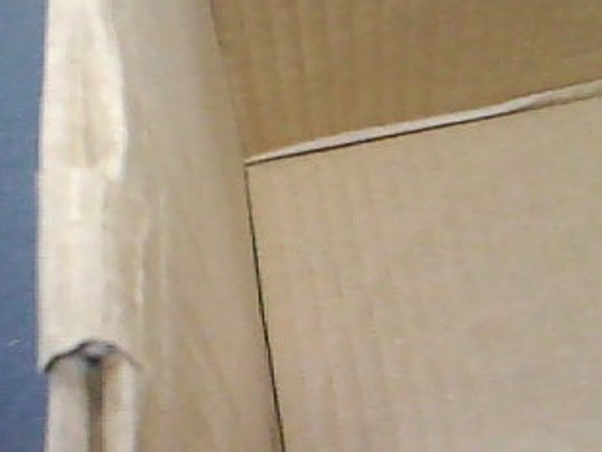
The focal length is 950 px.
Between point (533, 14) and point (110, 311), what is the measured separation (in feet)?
0.79

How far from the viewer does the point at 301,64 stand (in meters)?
0.31

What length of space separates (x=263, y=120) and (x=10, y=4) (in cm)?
36.9

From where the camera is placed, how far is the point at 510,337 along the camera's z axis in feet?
0.98

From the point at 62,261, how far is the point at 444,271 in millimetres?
233

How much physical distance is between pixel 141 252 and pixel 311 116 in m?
0.23

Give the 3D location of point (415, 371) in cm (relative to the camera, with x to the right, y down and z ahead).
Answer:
(3.5, 4.5, 29.9)

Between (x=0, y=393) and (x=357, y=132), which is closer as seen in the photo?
(x=357, y=132)

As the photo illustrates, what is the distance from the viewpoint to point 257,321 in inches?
11.53

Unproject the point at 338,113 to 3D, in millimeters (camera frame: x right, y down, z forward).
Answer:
(12, -38, 327)

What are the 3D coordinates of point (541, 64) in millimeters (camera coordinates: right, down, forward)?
(76, -52, 326)

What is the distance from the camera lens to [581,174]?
32.6cm

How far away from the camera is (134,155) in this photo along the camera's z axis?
11.0 centimetres

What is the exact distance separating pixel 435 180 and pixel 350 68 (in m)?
0.05

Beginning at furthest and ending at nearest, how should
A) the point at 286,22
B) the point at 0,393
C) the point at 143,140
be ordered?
the point at 0,393 > the point at 286,22 > the point at 143,140

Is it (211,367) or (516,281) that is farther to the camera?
(516,281)

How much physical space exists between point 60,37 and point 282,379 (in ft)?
0.67

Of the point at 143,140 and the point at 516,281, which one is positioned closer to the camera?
the point at 143,140

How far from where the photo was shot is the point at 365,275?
31.5 cm

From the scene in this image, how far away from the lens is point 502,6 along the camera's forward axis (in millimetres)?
297

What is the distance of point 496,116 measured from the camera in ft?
1.11

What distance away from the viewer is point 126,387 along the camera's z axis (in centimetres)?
8.7

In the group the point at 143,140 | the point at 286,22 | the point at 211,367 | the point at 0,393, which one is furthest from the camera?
the point at 0,393
